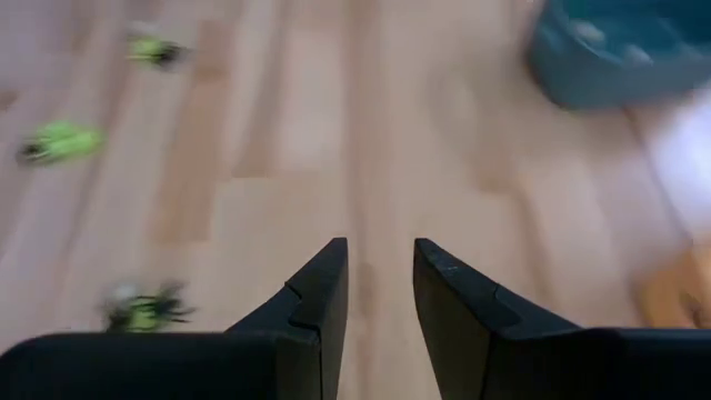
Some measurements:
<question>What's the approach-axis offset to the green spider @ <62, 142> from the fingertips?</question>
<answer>That'd be 16.8 centimetres.</answer>
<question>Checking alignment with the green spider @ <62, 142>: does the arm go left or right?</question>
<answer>Confirmed: left.</answer>
